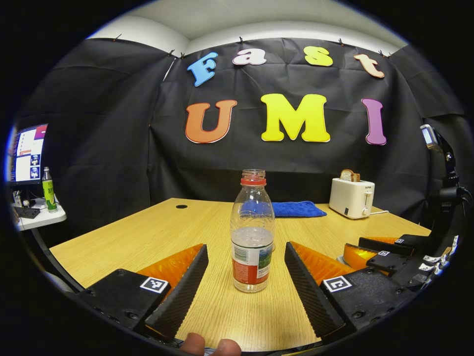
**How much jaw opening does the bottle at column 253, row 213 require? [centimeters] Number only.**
5.1

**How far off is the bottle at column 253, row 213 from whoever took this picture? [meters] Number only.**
0.168

